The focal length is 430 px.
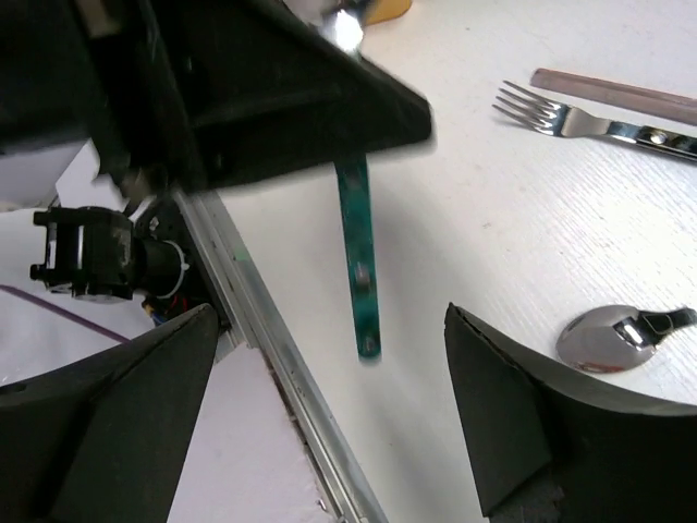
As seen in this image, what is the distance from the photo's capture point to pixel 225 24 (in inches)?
4.91

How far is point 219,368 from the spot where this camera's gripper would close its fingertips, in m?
0.045

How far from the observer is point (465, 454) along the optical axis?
0.088 meters

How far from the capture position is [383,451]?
0.350 meters

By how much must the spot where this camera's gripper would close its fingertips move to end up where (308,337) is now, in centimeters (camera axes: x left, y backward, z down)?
(3.1, -25.1, 4.8)

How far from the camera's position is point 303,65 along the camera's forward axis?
131 mm

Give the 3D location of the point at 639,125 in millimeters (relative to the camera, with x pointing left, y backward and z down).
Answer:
(-200, -289, -97)

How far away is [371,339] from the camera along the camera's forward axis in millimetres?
206

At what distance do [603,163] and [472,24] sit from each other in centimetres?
16.6

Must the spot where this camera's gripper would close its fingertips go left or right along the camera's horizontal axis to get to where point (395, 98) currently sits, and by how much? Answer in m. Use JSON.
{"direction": "right", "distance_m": 0.022}

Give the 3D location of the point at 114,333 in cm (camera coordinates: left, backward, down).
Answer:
(29.9, -54.1, 8.4)

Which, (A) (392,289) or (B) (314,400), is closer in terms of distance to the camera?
(A) (392,289)

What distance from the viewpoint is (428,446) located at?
0.331 meters

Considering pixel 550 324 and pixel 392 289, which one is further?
pixel 392 289

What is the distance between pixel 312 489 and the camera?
372 mm

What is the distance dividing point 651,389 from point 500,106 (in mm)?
230

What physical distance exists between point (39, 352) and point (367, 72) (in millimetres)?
706

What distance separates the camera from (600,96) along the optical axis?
0.302 metres

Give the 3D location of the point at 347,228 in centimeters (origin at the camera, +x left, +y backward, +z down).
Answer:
(0.0, -17.1, -1.6)

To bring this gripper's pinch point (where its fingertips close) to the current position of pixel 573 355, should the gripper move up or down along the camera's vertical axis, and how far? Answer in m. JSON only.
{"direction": "down", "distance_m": 0.040}

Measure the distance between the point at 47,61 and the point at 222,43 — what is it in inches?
1.95

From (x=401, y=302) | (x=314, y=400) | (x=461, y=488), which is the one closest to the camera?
(x=461, y=488)

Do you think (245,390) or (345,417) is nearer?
(345,417)

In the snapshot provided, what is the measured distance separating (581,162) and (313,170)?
24.4cm

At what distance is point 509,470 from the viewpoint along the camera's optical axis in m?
0.065

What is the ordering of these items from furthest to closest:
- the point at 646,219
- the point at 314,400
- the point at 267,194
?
the point at 267,194 > the point at 314,400 > the point at 646,219

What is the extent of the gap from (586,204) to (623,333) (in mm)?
93
